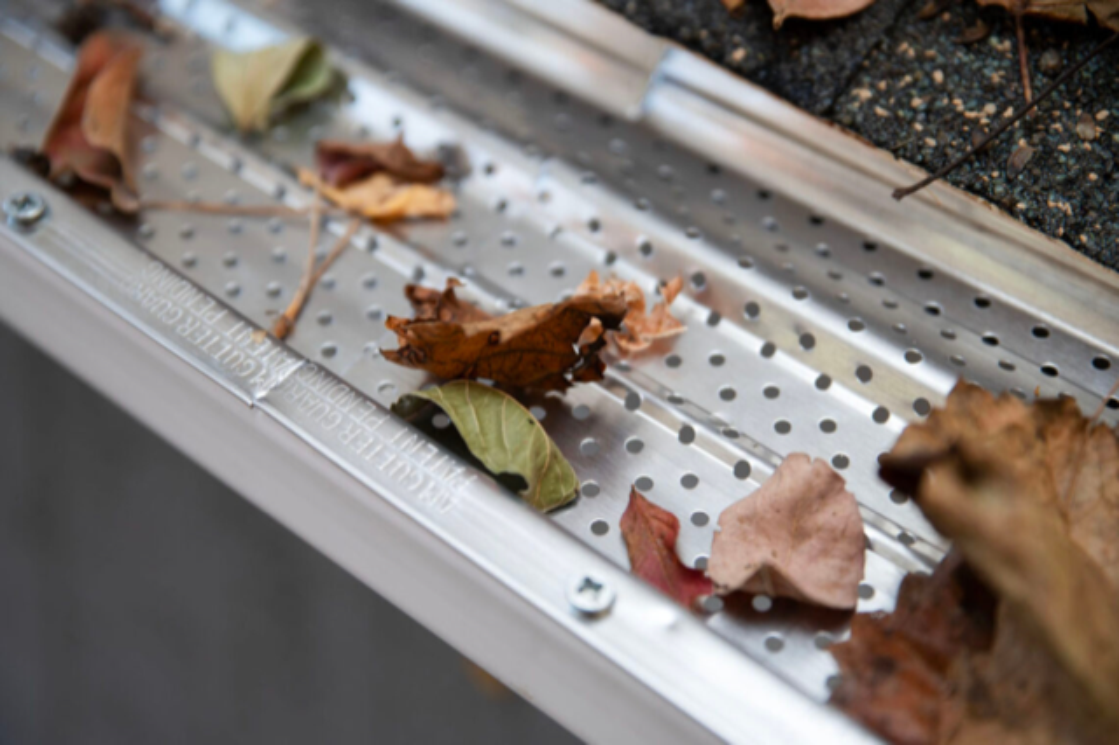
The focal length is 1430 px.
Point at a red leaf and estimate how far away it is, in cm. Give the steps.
Location: (660, 551)
Endpoints: (630, 492), (693, 605)
Apparent size = sqrt((693 - 630)**2 + (605 - 492)**2) = 129 px
True size ~ 2.5 cm
Distance from the camera = focal length * true size / apparent size = 1430 * 2.5 / 129 = 27.7 cm
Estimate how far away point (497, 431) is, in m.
0.287
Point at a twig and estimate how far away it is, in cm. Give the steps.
Location: (233, 208)
Endpoints: (140, 203), (348, 212)
Apparent size = sqrt((348 - 140)**2 + (212 - 203)**2) = 208 px
True size ~ 5.0 cm
Distance from the camera = focal length * true size / apparent size = 1430 * 5.0 / 208 = 34.4 cm
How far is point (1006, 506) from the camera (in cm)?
23.7
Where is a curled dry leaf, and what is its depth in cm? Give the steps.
Location: (514, 343)
Endpoints: (383, 354), (619, 324)
Apparent size = sqrt((619 - 383)**2 + (354 - 324)**2) = 238 px
True size ~ 4.8 cm
Distance from the camera = focal length * true size / apparent size = 1430 * 4.8 / 238 = 28.8 cm
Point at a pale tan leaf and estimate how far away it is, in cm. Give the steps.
Location: (792, 537)
Endpoints: (708, 563), (861, 518)
Apparent size = sqrt((861 - 708)**2 + (563 - 518)**2) = 159 px
True size ~ 3.0 cm
Distance from the camera = focal length * true size / apparent size = 1430 * 3.0 / 159 = 27.0 cm
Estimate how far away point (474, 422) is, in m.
0.288
